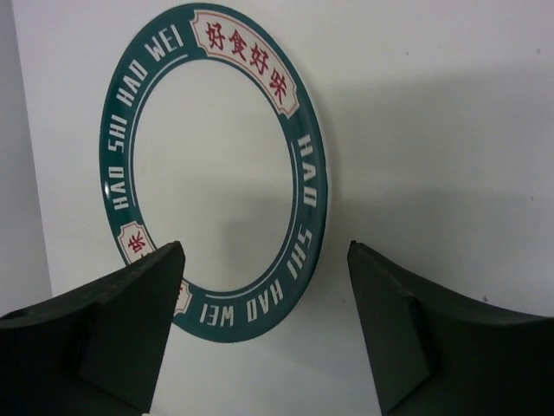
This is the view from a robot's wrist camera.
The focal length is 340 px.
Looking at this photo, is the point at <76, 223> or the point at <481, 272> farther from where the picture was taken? the point at <76, 223>
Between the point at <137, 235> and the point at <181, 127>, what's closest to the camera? the point at <181, 127>
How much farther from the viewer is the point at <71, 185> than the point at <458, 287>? approximately 184 mm
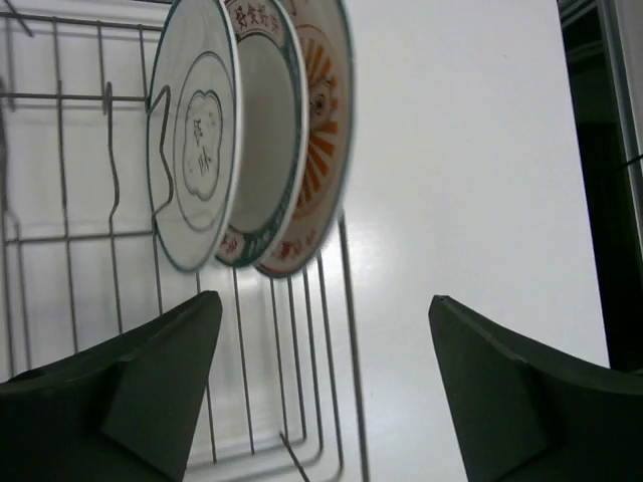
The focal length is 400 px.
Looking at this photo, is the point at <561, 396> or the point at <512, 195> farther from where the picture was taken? the point at <512, 195>
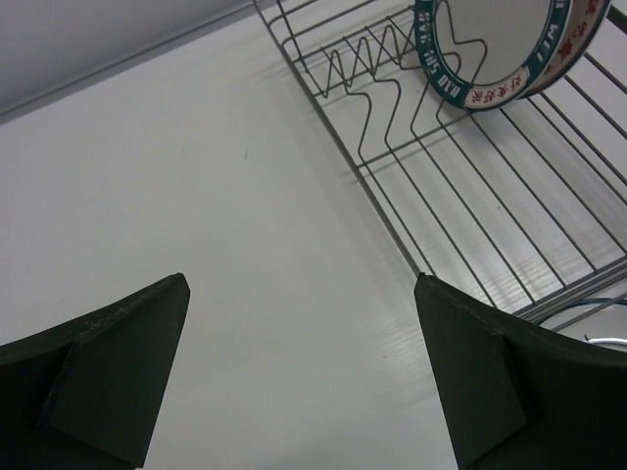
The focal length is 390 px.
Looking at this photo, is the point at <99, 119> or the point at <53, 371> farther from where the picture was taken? the point at <99, 119>
